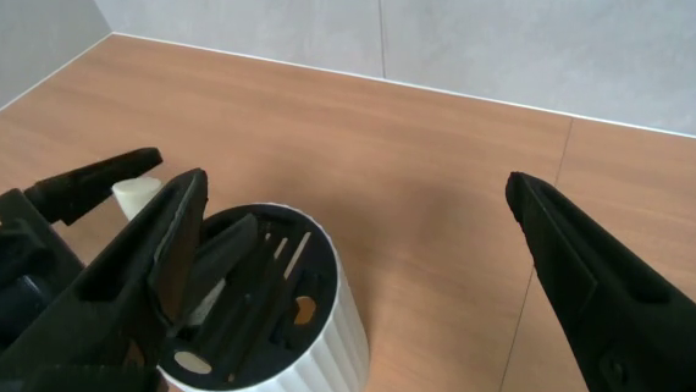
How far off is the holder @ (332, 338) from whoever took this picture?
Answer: 287 millimeters, roughly.
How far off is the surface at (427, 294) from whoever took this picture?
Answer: 483 millimeters, roughly.
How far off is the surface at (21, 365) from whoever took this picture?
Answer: 61 millimeters, roughly.
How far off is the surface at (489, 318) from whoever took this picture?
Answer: 454 millimeters, roughly.
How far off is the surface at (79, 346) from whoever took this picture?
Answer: 67 millimeters, roughly.
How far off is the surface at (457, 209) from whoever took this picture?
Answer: 557 millimeters, roughly.
